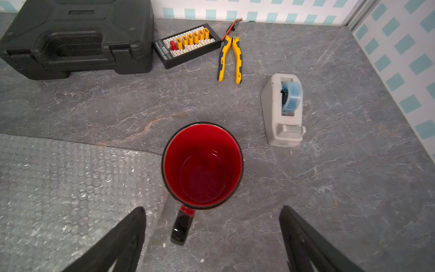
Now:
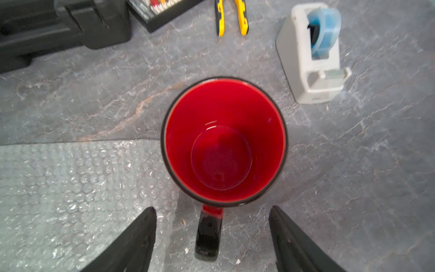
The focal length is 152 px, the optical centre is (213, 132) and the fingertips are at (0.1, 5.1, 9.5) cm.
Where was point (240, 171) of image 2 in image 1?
[215, 190]
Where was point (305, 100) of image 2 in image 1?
[274, 143]
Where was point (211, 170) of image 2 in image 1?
[193, 185]
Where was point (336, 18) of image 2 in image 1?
[299, 89]
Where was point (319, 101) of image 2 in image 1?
[285, 146]
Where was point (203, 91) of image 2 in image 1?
[196, 129]
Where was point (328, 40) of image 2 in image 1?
[293, 103]
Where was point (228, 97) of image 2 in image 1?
[212, 137]
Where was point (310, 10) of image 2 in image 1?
[284, 80]
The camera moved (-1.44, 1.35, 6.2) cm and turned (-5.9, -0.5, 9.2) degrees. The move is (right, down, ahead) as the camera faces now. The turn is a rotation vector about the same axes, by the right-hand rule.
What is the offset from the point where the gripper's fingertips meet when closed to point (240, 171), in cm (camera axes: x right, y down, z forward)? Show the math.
In image 1: (215, 190)
Lens distortion: small
Without the rotation = (215, 190) rotated by (5.9, 0.5, -9.2) degrees = (224, 172)
Parallax in x = 224 - 240 = -16 px
Pixels from centre = 224 - 213 = 11 px
Depth = (focal length · move right - pixels from centre · move ahead) / parallax = (152 · (-1.44) - 11 · 6.2) / (-16) = (-218.88 - 68.2) / (-16) = -287.08 / (-16) = 17.9 cm
Right of the camera ≈ 3.1 cm
Down from the camera ≈ 4.3 cm
From the fingertips = (right, down, depth) - fingertips = (3.1, 4.3, 17.9) - (0.1, 5.1, 9.5) = (3.0, -0.8, 8.4) cm
Between the fingers? no
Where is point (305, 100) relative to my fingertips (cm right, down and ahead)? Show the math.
In image 1: (274, 143)
Lens distortion: small
Without the rotation = (274, 143) rotated by (5.9, 0.5, -9.2) degrees = (275, 117)
Parallax in x = 275 - 305 = -30 px
Pixels from centre = 275 - 213 = 62 px
Depth = (focal length · move right - pixels from centre · move ahead) / parallax = (152 · (-1.44) - 62 · 6.2) / (-30) = (-218.88 - 384.4) / (-30) = -603.28 / (-30) = 20.1 cm
Right of the camera ≈ 12.1 cm
Down from the camera ≈ -3.9 cm
From the fingertips = (right, down, depth) - fingertips = (12.1, -3.9, 20.1) - (0.1, 5.1, 9.5) = (12.0, -9.0, 10.6) cm
Between the fingers? no
